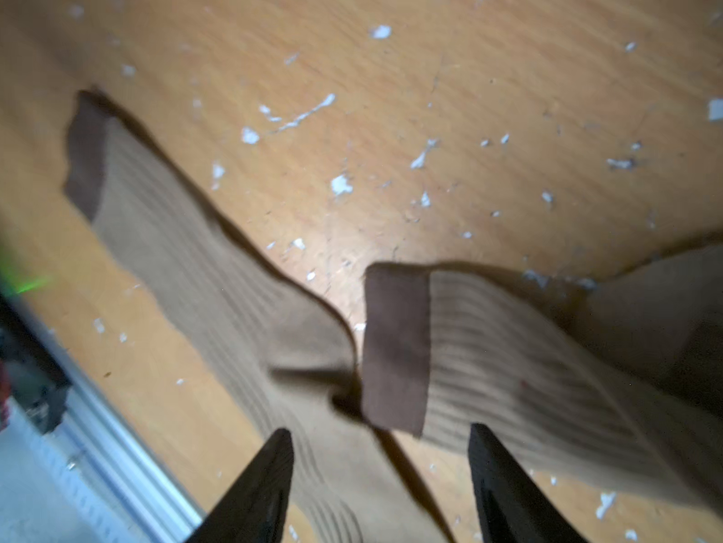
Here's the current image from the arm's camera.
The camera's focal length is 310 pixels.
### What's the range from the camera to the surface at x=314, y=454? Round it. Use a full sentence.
The camera depth at the surface at x=314, y=454 is 16 cm.

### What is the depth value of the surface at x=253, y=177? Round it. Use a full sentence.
The surface at x=253, y=177 sits 14 cm from the camera.

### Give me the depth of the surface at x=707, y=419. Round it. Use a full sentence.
Looking through the camera, the surface at x=707, y=419 is about 9 cm away.

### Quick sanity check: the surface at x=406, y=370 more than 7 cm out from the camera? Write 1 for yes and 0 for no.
1

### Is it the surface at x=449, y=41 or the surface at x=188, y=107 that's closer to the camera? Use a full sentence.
Between the surface at x=449, y=41 and the surface at x=188, y=107, the one that comes first in depth is the surface at x=449, y=41.

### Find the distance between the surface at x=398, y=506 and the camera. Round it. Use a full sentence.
The camera sees the surface at x=398, y=506 at a depth of 15 cm.

